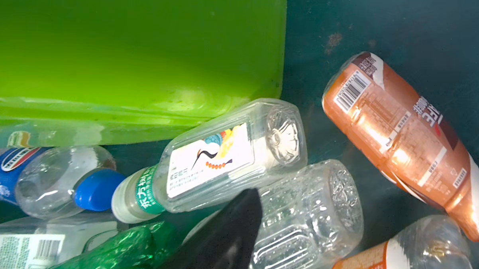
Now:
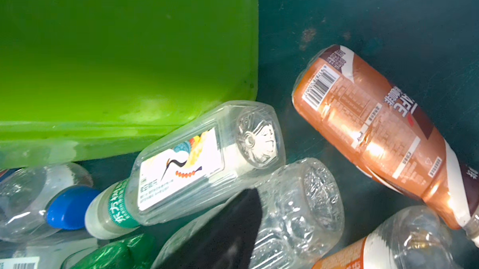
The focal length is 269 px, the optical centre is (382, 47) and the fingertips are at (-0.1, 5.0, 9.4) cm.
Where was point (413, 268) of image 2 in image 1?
out of view
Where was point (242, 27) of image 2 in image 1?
[272, 28]
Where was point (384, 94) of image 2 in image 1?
[413, 103]
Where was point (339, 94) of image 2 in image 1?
[370, 100]
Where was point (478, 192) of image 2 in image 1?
out of view
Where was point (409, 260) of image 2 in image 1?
[431, 267]
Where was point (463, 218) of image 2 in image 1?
out of view
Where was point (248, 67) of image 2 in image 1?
[275, 67]
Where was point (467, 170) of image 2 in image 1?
out of view
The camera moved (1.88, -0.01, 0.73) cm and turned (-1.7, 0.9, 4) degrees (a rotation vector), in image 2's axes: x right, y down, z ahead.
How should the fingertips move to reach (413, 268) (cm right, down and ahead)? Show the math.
In image 1: out of view, so can't triangulate
Depth by eye ≈ 14.4 cm
Right of the camera ≈ 1.6 cm
Down from the camera ≈ 11.1 cm
From the fingertips = (right, down, depth) - fingertips = (1.6, 11.1, 14.4) - (-0.1, 5.0, 9.4) = (1.7, 6.1, 5.0) cm
If I closed now, would that point be between the fingertips? no
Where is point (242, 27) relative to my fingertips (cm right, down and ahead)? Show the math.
In image 1: (272, 28)
Lens distortion: small
With the camera's turn undone = (272, 28) rotated by (1.7, -0.9, -4) degrees = (265, 28)
Shift in x = 265 - 242 = 23 px
Pixels from centre = 265 - 382 = -117 px
Depth = (focal length * move right - pixels from centre * move ahead) / shift = (269 * 1.88 - (-117) * 0.73) / 23 = (505.72 - (-85.41)) / 23 = 591.13 / 23 = 25.7 cm
Right of the camera = (x - centre x) * depth / focal length = (242 - 382) * 25.7 / 269 = -13.4 cm
Down from the camera = (y - centre y) * depth / focal length = (27 - 47) * 25.7 / 269 = -1.9 cm
From the fingertips = (right, down, depth) - fingertips = (-13.4, -1.9, 25.7) - (-0.1, 5.0, 9.4) = (-13.3, -6.9, 16.3) cm
If I closed now, would that point be between the fingertips? no
